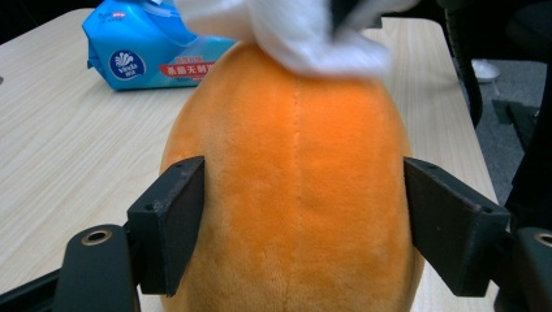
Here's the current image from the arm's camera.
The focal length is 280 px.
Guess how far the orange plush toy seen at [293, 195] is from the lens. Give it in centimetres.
7.3 centimetres
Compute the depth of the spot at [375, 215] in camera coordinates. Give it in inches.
2.9 inches
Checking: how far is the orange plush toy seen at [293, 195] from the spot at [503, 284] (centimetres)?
5.2 centimetres
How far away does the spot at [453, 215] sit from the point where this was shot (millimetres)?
71 millimetres
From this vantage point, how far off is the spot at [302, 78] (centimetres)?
8.3 centimetres
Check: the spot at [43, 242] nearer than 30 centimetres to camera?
Yes
